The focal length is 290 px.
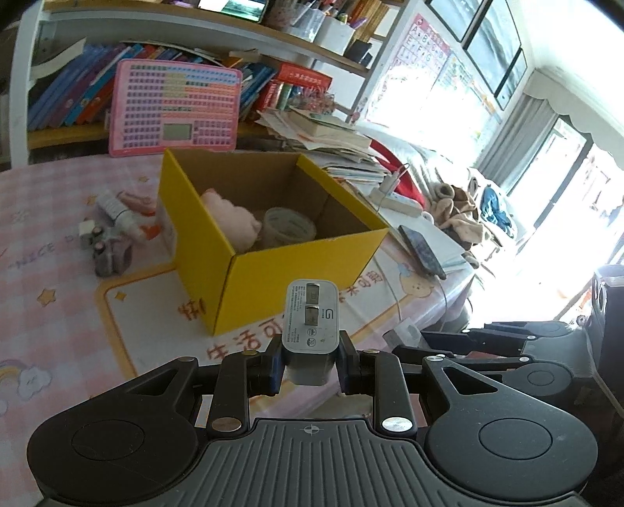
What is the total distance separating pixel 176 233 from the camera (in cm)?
32.2

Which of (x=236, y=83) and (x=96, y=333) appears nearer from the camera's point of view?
(x=96, y=333)

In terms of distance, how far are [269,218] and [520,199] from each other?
4035 millimetres

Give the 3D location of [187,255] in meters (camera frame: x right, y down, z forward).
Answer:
(-0.139, -0.016, 0.303)

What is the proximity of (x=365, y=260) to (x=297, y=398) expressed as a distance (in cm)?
21.5

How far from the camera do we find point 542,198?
290.1 cm

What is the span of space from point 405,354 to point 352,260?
7.25 inches

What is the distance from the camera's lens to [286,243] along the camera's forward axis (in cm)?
40.6

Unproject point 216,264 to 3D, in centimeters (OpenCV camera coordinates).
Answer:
(-8.6, -0.5, 25.0)

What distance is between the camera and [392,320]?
1.427 feet

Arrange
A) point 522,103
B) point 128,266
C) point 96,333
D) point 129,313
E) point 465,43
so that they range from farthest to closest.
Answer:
point 522,103 → point 465,43 → point 128,266 → point 129,313 → point 96,333

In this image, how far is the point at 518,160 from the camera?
2.880 meters

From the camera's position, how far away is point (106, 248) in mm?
267

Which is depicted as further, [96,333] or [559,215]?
[559,215]

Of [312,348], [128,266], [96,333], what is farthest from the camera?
[128,266]

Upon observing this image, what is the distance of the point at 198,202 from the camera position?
10.30 inches

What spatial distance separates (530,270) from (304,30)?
12.818 ft

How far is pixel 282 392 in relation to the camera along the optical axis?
28.2 centimetres

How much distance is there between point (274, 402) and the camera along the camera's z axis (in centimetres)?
27.0

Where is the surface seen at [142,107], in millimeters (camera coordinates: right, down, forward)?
(-356, -339, 462)

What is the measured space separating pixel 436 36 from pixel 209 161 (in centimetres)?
159.1

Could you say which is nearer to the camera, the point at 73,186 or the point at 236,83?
the point at 73,186

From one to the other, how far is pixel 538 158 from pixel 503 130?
0.634m
